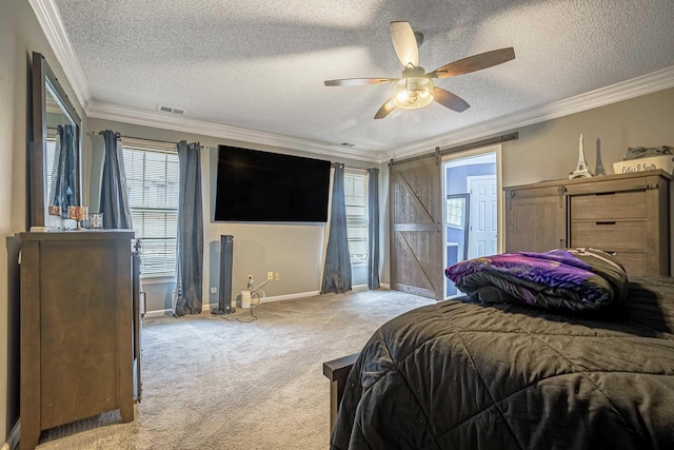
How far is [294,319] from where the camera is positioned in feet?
12.6

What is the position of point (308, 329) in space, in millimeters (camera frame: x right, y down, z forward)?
(-311, 1121, 3496)

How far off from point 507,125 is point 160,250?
4.59 m

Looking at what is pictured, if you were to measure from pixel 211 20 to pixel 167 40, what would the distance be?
0.47 meters

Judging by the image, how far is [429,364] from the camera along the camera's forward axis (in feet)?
2.86

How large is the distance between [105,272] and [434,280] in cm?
429

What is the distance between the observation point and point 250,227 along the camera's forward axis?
182 inches

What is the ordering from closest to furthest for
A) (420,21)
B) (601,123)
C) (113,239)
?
(113,239)
(420,21)
(601,123)

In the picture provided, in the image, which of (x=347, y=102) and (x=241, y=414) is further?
(x=347, y=102)

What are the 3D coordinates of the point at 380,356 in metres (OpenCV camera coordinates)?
(0.13, 0.40, 0.99)

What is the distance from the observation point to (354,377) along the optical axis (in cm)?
106

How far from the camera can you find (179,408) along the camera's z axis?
198 cm

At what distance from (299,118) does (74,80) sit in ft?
7.23

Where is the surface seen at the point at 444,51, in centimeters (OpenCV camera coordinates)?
(84, -134, 252)

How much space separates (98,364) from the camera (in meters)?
1.79

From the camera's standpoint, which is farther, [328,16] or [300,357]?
[300,357]

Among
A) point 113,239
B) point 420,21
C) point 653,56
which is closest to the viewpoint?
point 113,239

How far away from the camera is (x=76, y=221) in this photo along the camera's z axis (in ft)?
8.16

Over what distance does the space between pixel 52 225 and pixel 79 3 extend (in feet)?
4.56

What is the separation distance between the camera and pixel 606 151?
328 centimetres

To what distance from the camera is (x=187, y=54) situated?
2.59 meters

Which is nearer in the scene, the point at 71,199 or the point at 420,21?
the point at 420,21

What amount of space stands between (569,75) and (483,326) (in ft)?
9.96
